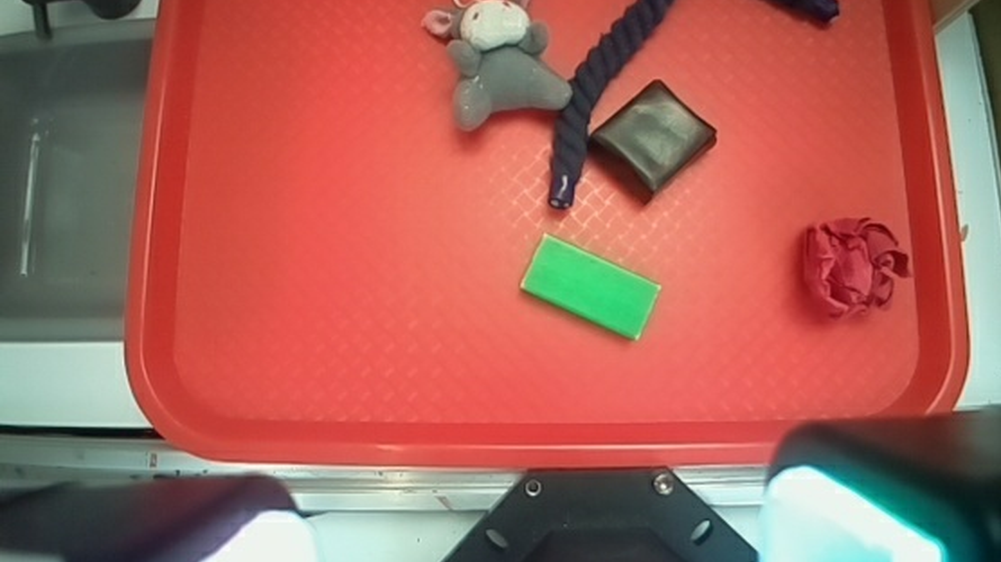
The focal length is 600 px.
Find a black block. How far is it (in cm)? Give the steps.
Location: (654, 137)
Opposite edges: (623, 107), (683, 166)
Apparent size = sqrt((683 - 623)**2 + (166 - 107)**2) = 84 px
True size ~ 4.1 cm
Depth = focal length * true size / apparent size = 600 * 4.1 / 84 = 29.3 cm
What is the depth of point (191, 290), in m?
0.29
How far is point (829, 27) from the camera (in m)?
0.31
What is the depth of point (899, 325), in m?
0.30
